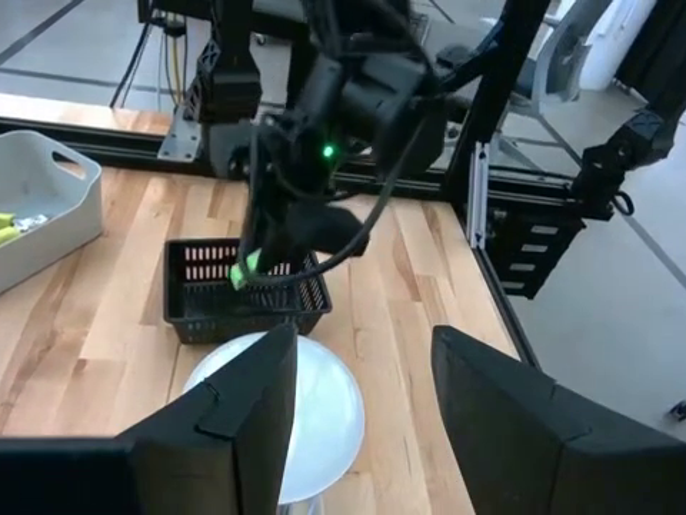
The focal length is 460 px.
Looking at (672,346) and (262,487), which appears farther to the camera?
(672,346)

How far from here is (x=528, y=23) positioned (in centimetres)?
55.7

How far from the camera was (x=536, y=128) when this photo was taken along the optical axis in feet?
10.20

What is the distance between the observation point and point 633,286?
2.03m

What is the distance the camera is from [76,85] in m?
2.53

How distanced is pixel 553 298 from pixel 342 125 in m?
1.75

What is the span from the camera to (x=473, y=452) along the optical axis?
0.08m

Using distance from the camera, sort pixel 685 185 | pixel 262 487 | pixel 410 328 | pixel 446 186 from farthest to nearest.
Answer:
pixel 685 185
pixel 446 186
pixel 410 328
pixel 262 487

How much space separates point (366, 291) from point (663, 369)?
163.4 cm

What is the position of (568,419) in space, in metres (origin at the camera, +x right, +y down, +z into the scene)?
(0.031, 0.022, 0.064)

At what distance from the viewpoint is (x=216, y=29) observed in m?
0.53

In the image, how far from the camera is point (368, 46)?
333 millimetres

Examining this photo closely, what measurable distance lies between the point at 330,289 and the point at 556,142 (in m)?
2.91

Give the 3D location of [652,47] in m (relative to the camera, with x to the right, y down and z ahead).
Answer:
(2.316, -1.570, 3.553)

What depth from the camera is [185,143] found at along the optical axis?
67.5 cm

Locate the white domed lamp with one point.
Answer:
[326, 408]

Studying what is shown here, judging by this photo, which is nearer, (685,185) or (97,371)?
(97,371)

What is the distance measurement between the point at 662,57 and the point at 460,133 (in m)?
3.84
